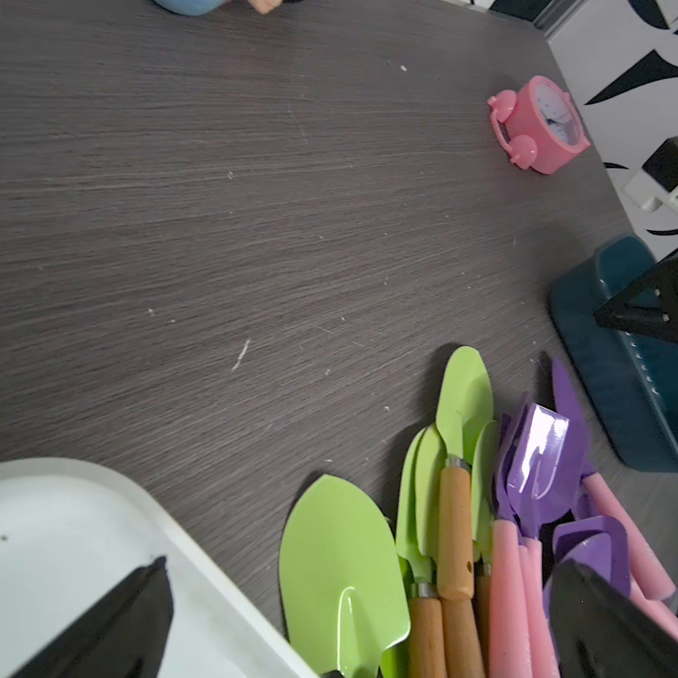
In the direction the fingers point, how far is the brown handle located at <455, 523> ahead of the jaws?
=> 13.3 cm
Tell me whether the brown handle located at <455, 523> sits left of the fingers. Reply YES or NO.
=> NO
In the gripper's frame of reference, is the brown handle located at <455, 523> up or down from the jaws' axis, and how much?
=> down: 12.5 cm
